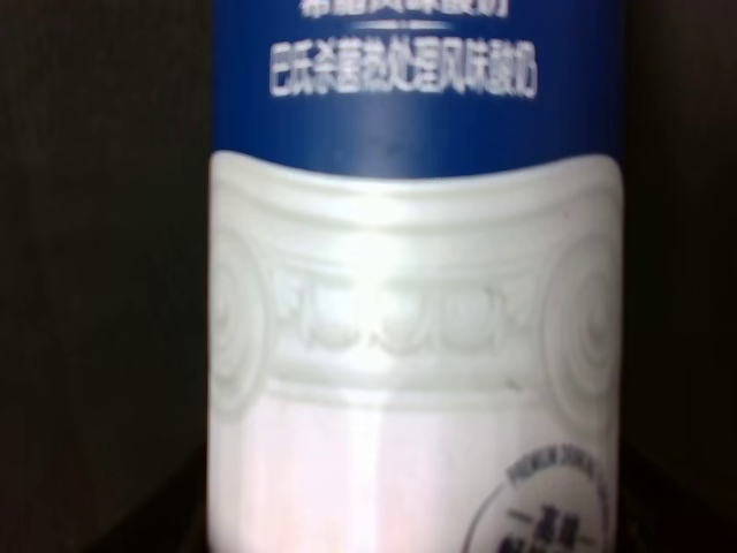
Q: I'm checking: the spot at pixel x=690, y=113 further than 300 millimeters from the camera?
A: No
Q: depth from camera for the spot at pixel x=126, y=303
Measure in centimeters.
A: 14.6
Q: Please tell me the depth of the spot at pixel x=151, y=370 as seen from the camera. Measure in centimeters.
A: 14.9
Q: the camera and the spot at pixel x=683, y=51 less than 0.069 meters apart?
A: No
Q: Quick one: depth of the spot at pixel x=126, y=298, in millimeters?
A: 146
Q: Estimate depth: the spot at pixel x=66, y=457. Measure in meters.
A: 0.154
